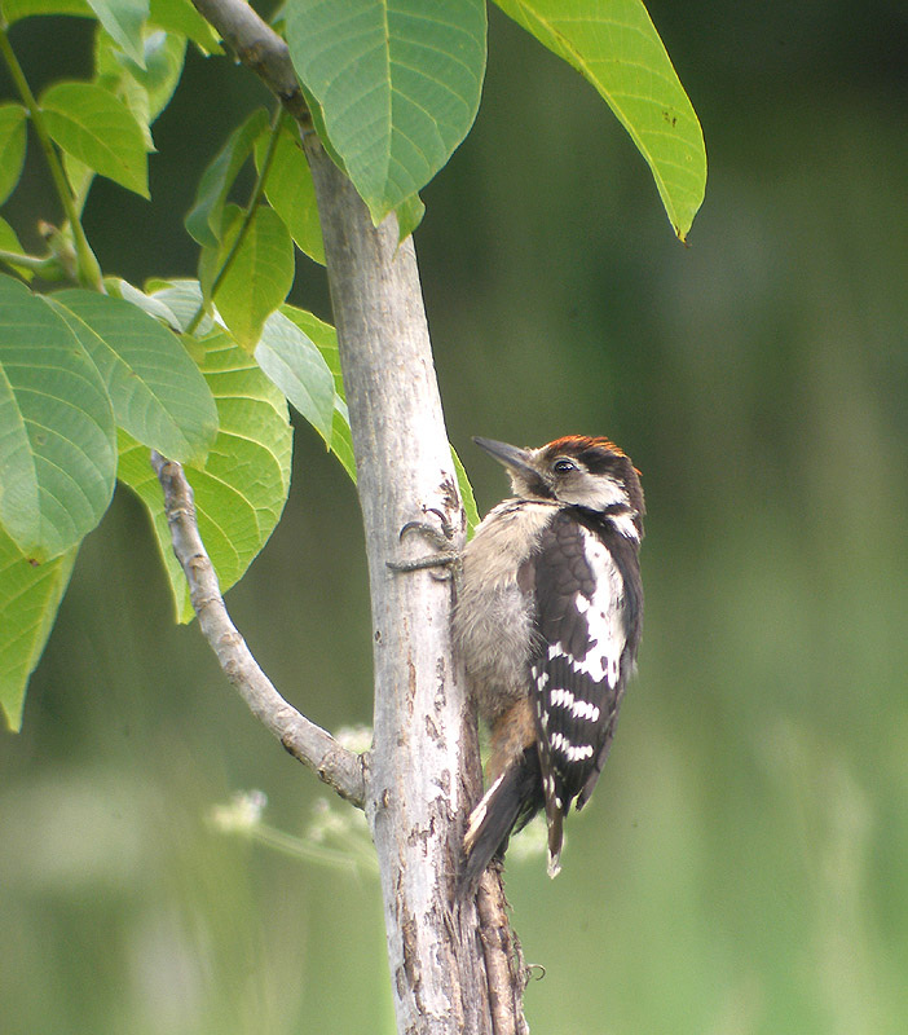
which one closer to camera, the branch fork near (239,653) or the juvenile woodpecker near (547,633)?
Answer:
The branch fork.
how wide would u say the juvenile woodpecker near (547,633) is
I need it in inches.
Answer:
Approximately 3.3 inches.
Report the longest visible dimension of the branch fork near (239,653). I need it in inches.
Answer:
Approximately 5.7 inches.
